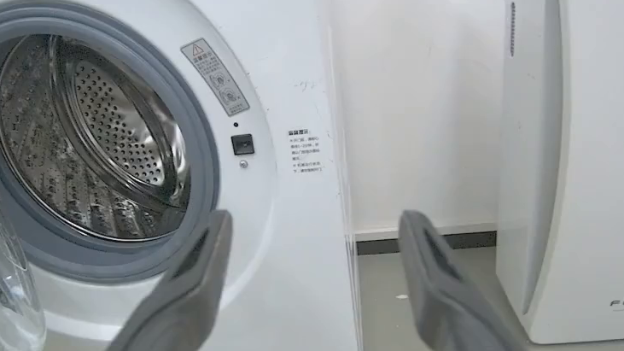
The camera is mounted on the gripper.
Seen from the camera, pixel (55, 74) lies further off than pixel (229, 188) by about 32.9 centimetres.
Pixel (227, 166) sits 46.2 centimetres from the camera.
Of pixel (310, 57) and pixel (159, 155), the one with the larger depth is pixel (159, 155).
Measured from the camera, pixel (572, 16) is 50.3 centimetres away.
